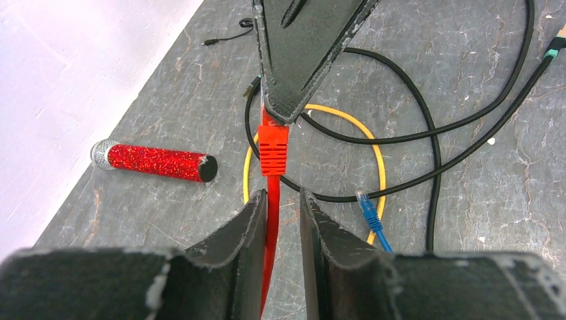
- what depth is point (x=548, y=129) at
(Unit: millimeters)
- About 271 millimeters.
- For point (x=27, y=46) and point (x=450, y=145), which is farther from the camera?
- Point (x=27, y=46).
- Say whether point (x=278, y=298) is located less than 600 millimeters from the camera that shot this. (Y/N)
- Y.
- camera to point (x=355, y=77) distance pls
(Unit: millimeters)
- About 373 millimeters.
- Give me the range from the camera to point (x=358, y=112). (Unit: millimeters)
- About 353 millimeters.
- Give me the depth of point (x=183, y=159). (Unit: millimeters)
- About 386 millimeters.
- Can you measure point (x=27, y=46) to point (x=183, y=159), in millimeters?
- About 289 millimeters.
